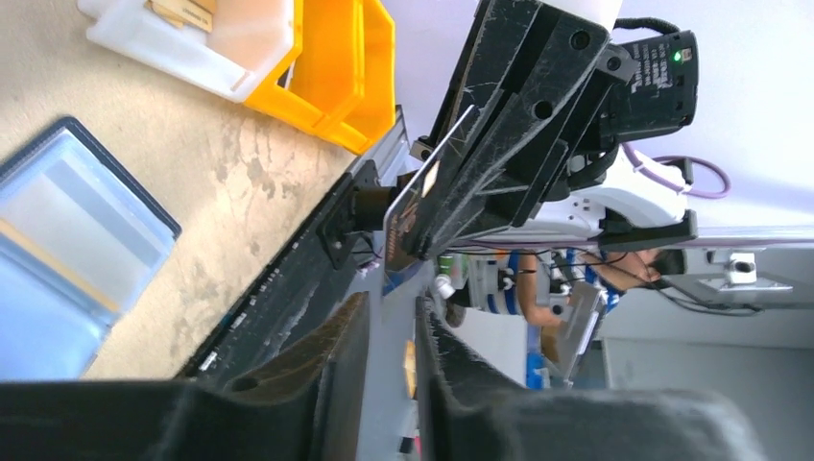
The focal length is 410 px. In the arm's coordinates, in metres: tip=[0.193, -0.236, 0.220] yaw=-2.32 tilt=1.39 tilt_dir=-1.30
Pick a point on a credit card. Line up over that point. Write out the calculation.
Credit card: at (410, 215)
Going straight down, the gripper lands at: (24, 298)
Gap right in the image ≈ 0.007 m
Gap up in the image ≈ 0.032 m
Image right, in the arm's axes = (cos(yaw), sin(yaw)) = (cos(-2.32), sin(-2.32)) = (-0.681, -0.732)
Image up, in the arm's axes = (-sin(yaw), cos(yaw)) = (0.732, -0.681)
Move = gap right × image right + gap up × image up = 0.007 × (-0.681, -0.732) + 0.032 × (0.732, -0.681) = (0.019, -0.027) m
New position = tip + move = (0.193, -0.236) + (0.019, -0.027) = (0.212, -0.263) m
Distance to move = √(0.019² + (-0.027)²) = 0.033 m
Lined up already (within 0.02 m)? 0.033 ≥ 0.02, so no
